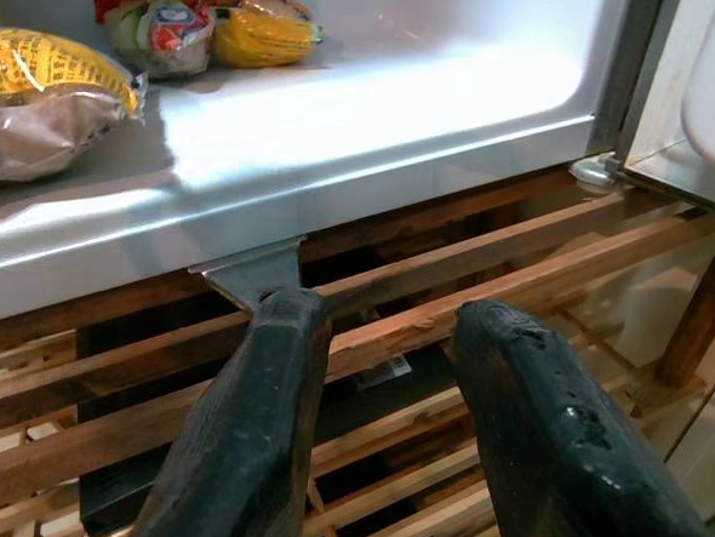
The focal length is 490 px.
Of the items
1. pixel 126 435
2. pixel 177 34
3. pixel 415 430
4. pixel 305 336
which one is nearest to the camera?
pixel 305 336

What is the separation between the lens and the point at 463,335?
0.094m

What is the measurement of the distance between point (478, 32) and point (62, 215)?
0.251 metres

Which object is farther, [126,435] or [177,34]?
[177,34]

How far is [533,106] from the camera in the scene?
0.757ft

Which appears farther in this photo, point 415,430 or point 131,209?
point 415,430

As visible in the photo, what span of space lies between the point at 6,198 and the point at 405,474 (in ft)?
0.929

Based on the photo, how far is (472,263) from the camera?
0.208m

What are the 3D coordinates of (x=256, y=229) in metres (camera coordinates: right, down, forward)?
(-0.040, -0.015, 0.195)

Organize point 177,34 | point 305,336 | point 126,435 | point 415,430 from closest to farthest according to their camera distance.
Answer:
1. point 305,336
2. point 126,435
3. point 177,34
4. point 415,430

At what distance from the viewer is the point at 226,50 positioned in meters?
0.283

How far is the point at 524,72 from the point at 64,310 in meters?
0.243

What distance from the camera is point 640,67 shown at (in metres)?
0.223

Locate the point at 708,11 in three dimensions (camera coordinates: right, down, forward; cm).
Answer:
(12.0, -8.8, 16.8)

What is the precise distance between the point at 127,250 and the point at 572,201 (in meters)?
0.215

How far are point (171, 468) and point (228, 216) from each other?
0.139 meters

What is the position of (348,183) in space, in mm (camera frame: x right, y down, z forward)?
(-4, -34, 200)

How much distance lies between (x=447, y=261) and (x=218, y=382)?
0.147 metres

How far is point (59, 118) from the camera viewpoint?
15.3cm

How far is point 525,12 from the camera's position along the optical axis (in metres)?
0.262

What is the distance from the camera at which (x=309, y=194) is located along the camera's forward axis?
19.6 cm

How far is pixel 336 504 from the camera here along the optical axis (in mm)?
322

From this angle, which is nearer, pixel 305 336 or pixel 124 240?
pixel 305 336
